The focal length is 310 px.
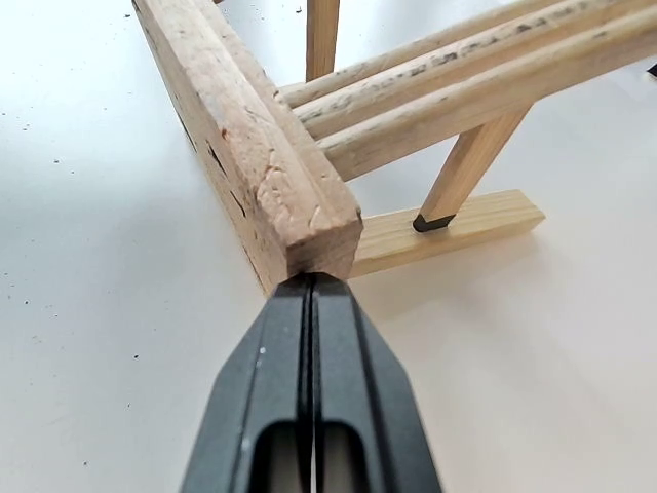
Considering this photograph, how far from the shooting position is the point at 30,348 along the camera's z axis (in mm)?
183

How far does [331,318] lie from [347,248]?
31mm

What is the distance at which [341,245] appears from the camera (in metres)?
0.093

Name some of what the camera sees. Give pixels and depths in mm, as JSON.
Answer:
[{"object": "board", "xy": [245, 155], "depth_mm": 93}]

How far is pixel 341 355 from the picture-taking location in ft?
0.208

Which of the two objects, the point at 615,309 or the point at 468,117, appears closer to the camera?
the point at 468,117

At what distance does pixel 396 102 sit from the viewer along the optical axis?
0.101 meters

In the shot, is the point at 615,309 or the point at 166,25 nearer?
the point at 166,25

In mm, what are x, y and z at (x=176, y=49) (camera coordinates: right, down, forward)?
(-53, -79, 115)

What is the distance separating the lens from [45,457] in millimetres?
160

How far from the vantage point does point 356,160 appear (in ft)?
0.333

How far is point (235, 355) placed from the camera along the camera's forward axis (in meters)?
0.065

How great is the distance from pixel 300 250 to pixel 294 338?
2.7cm

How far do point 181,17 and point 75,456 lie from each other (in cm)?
21.6

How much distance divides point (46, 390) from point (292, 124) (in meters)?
0.200

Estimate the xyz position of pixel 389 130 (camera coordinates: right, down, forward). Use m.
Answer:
(0.022, -0.042, 0.099)

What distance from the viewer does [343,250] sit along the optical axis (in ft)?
0.314

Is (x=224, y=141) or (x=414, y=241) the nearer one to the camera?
(x=224, y=141)
